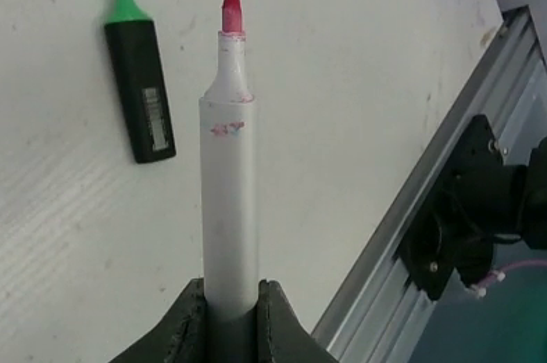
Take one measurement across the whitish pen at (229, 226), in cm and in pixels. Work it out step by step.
True size: about 1.1 cm
Edges: (202, 227), (257, 226)
Apparent size = sqrt((257 - 202)^2 + (227 - 226)^2) = 55 px
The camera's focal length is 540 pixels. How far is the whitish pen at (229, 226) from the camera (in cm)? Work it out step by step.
Depth = focal length * true size / apparent size = 540 * 1.1 / 55 = 10.8 cm
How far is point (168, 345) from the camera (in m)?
0.09
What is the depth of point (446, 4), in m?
0.53
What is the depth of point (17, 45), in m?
0.25
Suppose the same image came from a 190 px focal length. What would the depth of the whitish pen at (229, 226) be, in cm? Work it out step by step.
Depth = focal length * true size / apparent size = 190 * 1.1 / 55 = 3.8 cm
